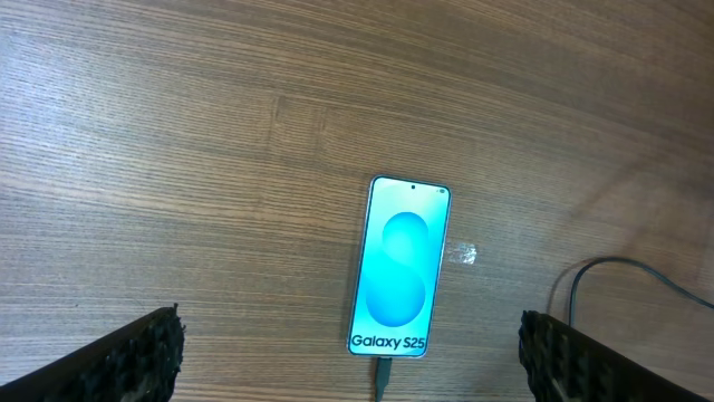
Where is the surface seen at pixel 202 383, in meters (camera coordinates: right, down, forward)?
(-0.116, 0.135, 0.267)

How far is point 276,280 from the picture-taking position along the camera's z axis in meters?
0.278

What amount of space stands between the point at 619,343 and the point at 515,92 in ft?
0.934

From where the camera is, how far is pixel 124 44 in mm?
243

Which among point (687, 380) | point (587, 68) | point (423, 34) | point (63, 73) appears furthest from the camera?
point (687, 380)

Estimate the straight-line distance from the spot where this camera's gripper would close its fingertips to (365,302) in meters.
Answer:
0.201

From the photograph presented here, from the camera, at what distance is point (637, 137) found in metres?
0.366

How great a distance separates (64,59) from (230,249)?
6.49 inches

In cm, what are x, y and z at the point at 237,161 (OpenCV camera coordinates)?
(-8.9, -3.0, 26.6)

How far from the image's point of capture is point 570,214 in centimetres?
34.9

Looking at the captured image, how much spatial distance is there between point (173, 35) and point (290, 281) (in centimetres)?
19.7

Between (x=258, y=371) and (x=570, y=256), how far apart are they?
0.304 metres

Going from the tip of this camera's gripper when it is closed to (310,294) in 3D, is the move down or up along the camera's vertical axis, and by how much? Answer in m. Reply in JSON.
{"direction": "down", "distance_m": 0.039}

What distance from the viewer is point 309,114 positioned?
0.912 ft

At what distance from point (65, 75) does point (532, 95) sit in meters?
0.365

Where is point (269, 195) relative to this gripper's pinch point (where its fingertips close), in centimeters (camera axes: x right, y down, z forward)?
(-6.6, -3.8, 17.8)

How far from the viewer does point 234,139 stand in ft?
0.868

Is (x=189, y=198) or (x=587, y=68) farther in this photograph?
(x=587, y=68)

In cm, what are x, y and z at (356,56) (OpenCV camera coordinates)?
(-0.1, -11.5, 28.5)

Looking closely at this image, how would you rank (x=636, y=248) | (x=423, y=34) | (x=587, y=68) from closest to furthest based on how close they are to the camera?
(x=423, y=34) → (x=587, y=68) → (x=636, y=248)

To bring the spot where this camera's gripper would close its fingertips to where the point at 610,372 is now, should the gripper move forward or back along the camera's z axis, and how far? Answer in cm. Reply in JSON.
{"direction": "back", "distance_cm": 2.9}

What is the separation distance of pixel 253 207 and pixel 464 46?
0.222 meters

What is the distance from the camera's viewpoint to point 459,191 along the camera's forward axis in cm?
31.5

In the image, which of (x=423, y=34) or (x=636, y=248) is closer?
(x=423, y=34)

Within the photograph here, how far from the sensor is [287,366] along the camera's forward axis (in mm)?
284

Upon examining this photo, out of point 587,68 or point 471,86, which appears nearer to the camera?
point 471,86

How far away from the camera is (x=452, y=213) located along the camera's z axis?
1.032 feet
